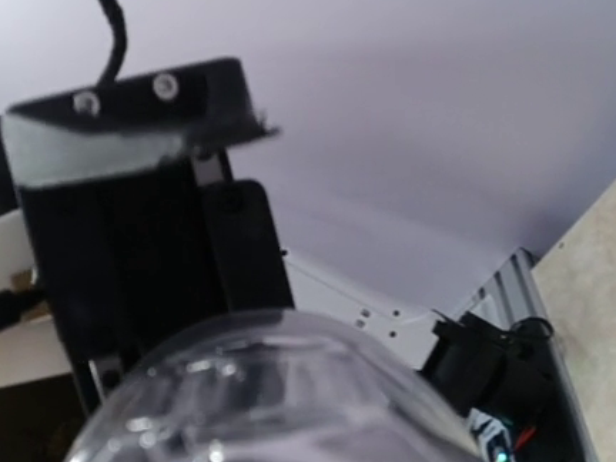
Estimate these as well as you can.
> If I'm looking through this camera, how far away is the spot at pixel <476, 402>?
66.9 centimetres
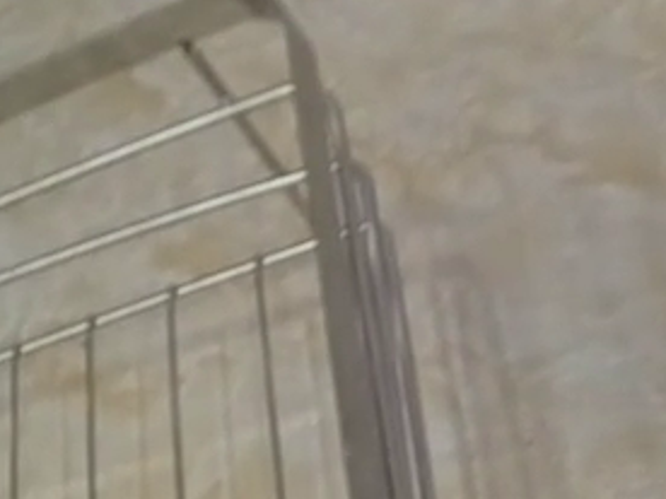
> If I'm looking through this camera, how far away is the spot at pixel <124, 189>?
44.2 centimetres
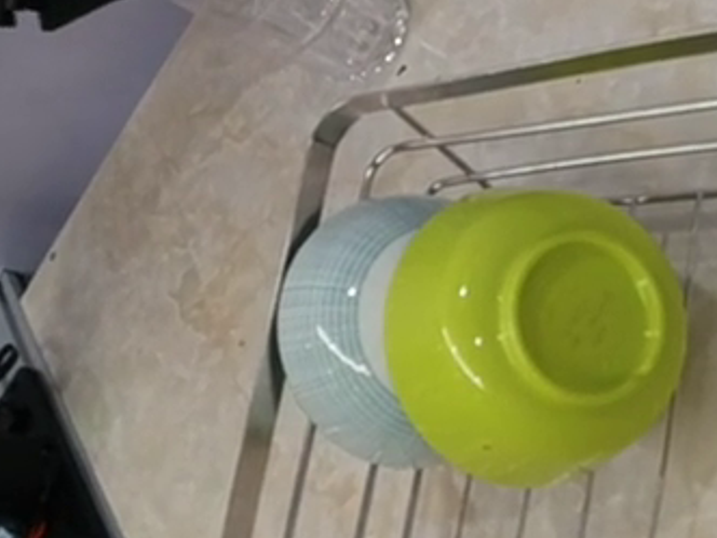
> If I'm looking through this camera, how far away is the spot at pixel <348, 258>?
41.2 centimetres
